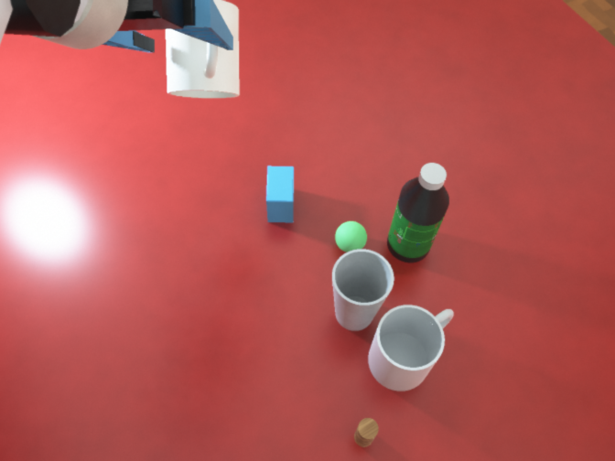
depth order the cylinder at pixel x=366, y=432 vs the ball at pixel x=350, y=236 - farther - the ball
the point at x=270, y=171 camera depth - 80.0 centimeters
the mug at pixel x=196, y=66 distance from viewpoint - 60.4 centimeters
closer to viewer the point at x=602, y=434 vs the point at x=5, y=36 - the point at x=602, y=434
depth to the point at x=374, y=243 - 81.1 centimeters
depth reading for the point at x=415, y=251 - 76.7 centimeters
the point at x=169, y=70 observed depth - 62.1 centimeters
